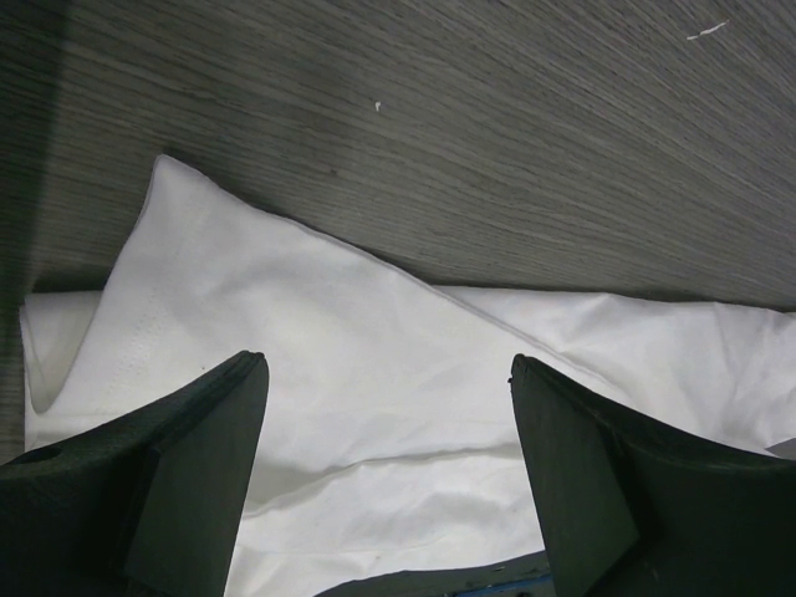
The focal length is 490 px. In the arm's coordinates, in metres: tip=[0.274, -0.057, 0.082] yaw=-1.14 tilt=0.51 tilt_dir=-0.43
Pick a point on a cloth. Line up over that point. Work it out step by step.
Cloth: pixel (391, 467)
Going straight down, the gripper lands at: (326, 268)
Offset right in the image ~ 0.032 m
Offset up in the image ~ -0.144 m
Image right, in the arm's axes = (cos(yaw), sin(yaw)) = (cos(-1.14), sin(-1.14)) = (0.418, -0.909)
Image up, in the arm's axes = (-sin(yaw), cos(yaw)) = (0.909, 0.418)
Move = offset right * image right + offset up * image up = 0.032 * (0.418, -0.909) + (-0.144) * (0.909, 0.418) = (-0.118, -0.089) m
Goal = tip + move = (0.274, -0.057) + (-0.118, -0.089) = (0.156, -0.146) m
Length of the move = sqrt((-0.118)**2 + (-0.089)**2) = 0.148 m
Lined up before moving (within 0.02 m)? 0.148 >= 0.02, so no
